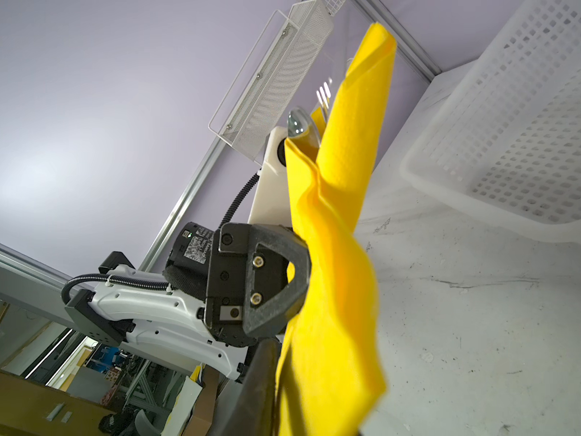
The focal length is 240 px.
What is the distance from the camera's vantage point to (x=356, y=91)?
0.091 m

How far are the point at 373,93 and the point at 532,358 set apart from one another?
0.308m

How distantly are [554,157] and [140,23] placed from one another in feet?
2.621

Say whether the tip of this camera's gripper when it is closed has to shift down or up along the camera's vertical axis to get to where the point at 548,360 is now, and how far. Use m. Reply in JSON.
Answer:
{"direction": "down", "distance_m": 0.077}

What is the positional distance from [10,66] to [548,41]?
3.316 feet

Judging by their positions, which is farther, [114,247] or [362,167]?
[114,247]

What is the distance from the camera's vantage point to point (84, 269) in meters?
0.658

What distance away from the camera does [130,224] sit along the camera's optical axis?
2.131 feet

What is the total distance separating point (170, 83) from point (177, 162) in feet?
0.583

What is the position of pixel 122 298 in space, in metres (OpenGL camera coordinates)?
(-0.235, -0.105, -0.340)

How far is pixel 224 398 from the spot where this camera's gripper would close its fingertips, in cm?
82.3

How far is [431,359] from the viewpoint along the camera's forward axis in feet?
1.053

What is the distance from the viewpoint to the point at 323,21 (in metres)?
0.494

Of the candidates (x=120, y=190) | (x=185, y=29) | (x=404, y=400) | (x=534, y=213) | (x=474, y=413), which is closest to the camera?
(x=474, y=413)

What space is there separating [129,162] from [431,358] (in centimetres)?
72.5

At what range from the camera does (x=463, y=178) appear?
39.9cm

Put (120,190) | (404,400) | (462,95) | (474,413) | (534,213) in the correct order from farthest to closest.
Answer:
(120,190), (462,95), (404,400), (534,213), (474,413)

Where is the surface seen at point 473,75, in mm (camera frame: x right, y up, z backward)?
(273, 199, -365)

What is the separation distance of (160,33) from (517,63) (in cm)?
69.6

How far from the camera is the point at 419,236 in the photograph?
0.439m

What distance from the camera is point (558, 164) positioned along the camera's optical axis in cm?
30.3

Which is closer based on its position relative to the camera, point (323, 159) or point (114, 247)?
point (323, 159)

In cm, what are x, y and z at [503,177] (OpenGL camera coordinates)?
(30.5, 5.5, -35.5)

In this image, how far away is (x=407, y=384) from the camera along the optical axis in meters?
0.332

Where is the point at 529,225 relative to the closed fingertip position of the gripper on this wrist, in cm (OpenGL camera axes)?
(20.1, 4.3, -11.1)

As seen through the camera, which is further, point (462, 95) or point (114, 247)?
point (114, 247)

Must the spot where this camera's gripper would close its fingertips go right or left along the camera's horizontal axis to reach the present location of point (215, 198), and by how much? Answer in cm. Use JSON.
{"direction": "left", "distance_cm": 20.5}
